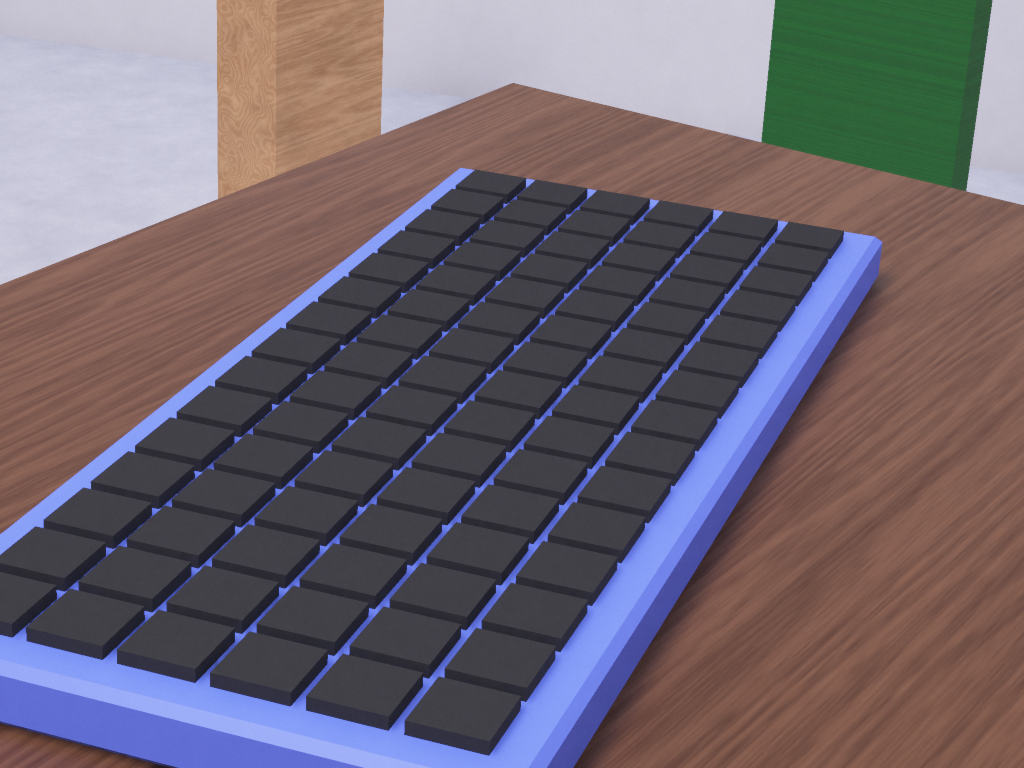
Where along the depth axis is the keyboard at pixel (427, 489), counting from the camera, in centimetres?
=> About 47.8 centimeters
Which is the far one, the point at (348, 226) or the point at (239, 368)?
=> The point at (348, 226)
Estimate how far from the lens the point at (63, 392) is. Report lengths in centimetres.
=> About 55.4 centimeters
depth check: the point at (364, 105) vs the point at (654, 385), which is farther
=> The point at (364, 105)
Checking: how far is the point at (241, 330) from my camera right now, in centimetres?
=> About 59.4 centimeters
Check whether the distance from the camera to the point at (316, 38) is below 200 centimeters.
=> No
